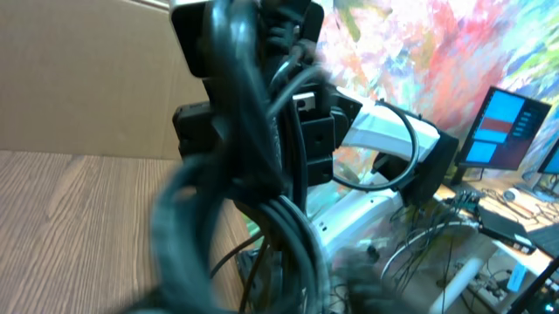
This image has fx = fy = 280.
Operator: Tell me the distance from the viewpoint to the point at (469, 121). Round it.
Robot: Approximately 144 centimetres.
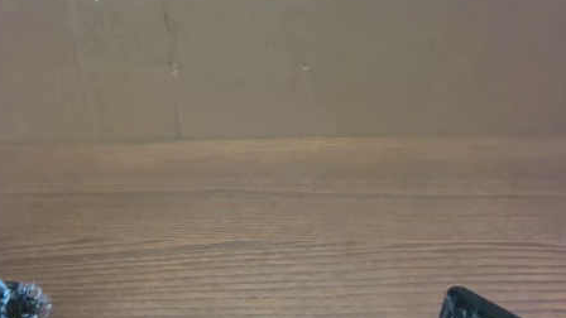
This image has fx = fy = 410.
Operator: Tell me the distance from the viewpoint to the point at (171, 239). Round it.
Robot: Approximately 41 centimetres.
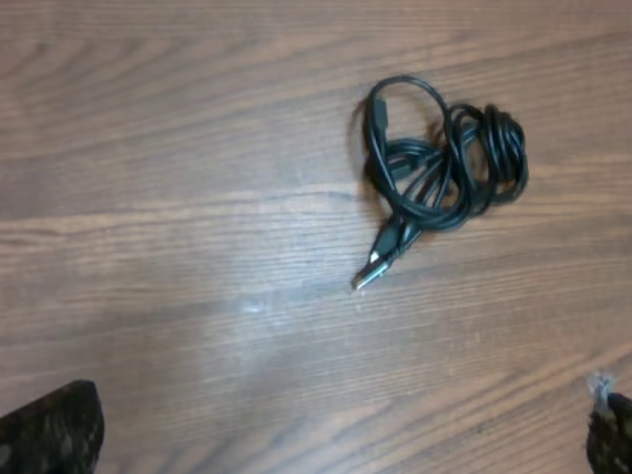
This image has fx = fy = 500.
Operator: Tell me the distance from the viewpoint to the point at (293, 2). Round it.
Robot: Approximately 39 centimetres.
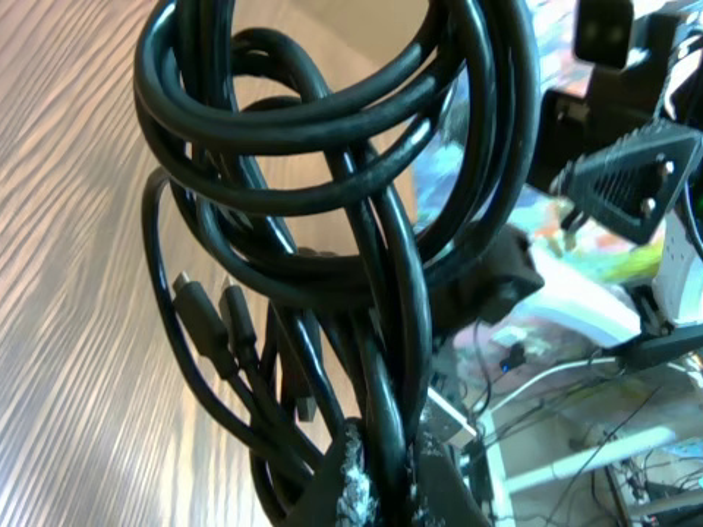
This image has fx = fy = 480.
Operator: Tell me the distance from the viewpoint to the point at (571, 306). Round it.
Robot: Approximately 47 centimetres.
